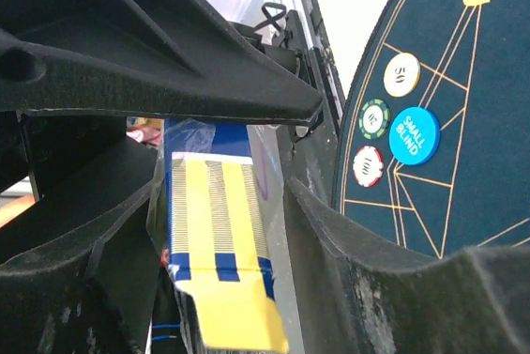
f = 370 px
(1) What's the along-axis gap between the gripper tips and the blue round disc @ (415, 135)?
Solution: About 12.0 cm, forward only.
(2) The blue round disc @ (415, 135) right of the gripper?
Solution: Yes.
